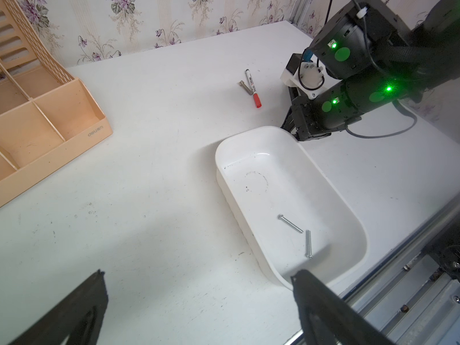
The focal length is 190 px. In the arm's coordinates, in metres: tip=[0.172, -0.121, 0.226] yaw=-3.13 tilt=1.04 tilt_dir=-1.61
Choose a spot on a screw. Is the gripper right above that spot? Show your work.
Screw: at (281, 216)
Spot straight below the gripper: (190, 293)
Error right in the image ~ 0.156 m
Error up in the image ~ 0.110 m
Image right, in the arm's axes = (cos(yaw), sin(yaw)) = (cos(-3.13), sin(-3.13)) = (-1.000, -0.012)
Image up, in the arm's axes = (-sin(yaw), cos(yaw)) = (0.012, -1.000)
Move = error right * image right + error up * image up = 0.156 * (-1.000, -0.012) + 0.110 * (0.012, -1.000) = (-0.155, -0.112) m
New position = tip + move = (0.172, -0.121) + (-0.155, -0.112) = (0.017, -0.233) m
Length of the move = sqrt((-0.155)**2 + (-0.112)**2) = 0.191 m
Lined up (within 0.02 m)? 0.191 >= 0.02, so no
